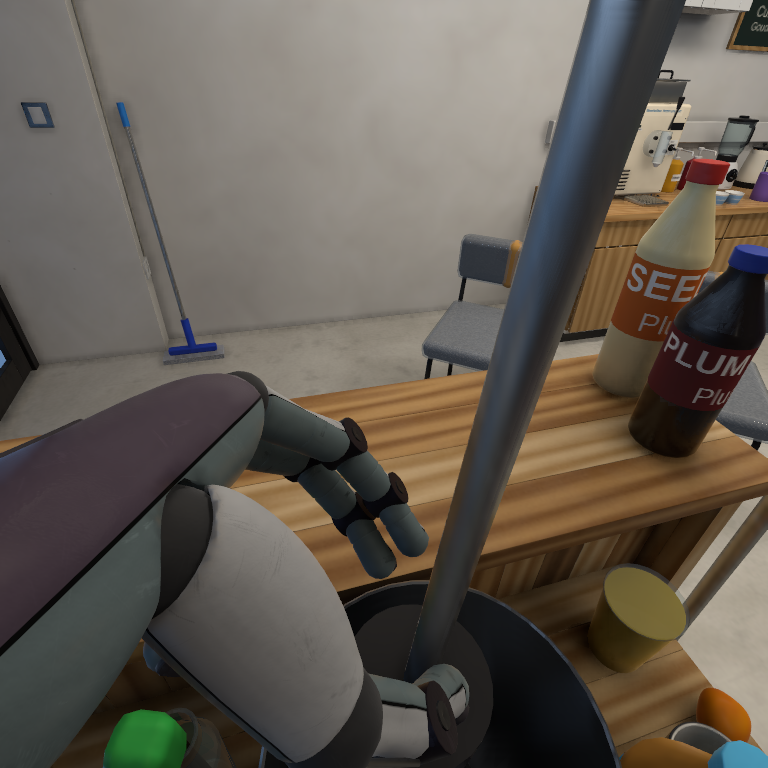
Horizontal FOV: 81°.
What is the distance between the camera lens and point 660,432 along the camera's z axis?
0.457 m

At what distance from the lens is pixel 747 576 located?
4.769ft

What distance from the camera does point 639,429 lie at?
0.477 meters

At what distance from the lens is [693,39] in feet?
7.972

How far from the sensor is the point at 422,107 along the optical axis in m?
2.245

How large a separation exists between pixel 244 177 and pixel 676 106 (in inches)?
84.55

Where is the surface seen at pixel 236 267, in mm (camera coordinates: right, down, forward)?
(-795, -628, 2432)

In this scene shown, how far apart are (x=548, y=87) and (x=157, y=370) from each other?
2.501m

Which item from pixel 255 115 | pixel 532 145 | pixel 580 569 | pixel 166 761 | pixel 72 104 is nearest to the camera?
pixel 166 761

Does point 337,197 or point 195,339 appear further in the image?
point 195,339

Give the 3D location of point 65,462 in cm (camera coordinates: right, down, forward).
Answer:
(-4.8, 1.2, 6.8)

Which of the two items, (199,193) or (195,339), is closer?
(199,193)

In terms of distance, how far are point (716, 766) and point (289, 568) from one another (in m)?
0.314

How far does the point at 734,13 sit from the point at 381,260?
2281 millimetres

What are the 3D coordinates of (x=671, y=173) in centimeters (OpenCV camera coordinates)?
(162.6, -119.1, 255.2)

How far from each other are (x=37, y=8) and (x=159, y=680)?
7.298 ft

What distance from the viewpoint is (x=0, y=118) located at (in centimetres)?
173.4

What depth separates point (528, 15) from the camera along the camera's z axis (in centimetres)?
214.9

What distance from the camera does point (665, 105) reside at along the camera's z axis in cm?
220.0

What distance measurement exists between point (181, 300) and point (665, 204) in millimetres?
2600

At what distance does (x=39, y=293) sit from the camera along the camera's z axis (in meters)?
2.116

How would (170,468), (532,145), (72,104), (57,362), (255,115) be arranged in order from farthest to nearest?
(532,145) > (57,362) > (255,115) > (72,104) > (170,468)

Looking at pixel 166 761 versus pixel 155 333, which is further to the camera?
pixel 155 333
